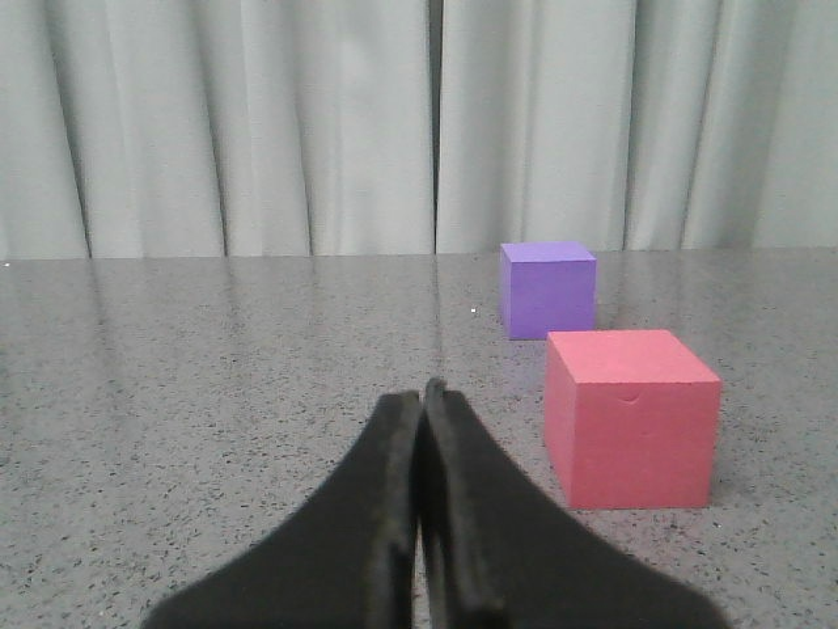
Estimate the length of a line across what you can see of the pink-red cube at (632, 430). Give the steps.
Real span ≈ 8.1 cm
Edges: (632, 330), (632, 507)
Span in pixels = 507 - 330 = 177 px
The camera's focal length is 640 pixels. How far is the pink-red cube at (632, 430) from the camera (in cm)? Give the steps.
Distance = focal length * real span / span in pixels = 640 * 8.1 / 177 = 29.3 cm
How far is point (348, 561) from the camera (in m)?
0.066
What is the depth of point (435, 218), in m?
0.732
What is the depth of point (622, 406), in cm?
26.6
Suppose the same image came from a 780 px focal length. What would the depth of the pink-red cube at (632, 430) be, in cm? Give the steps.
Distance = focal length * real span / span in pixels = 780 * 8.1 / 177 = 35.7 cm
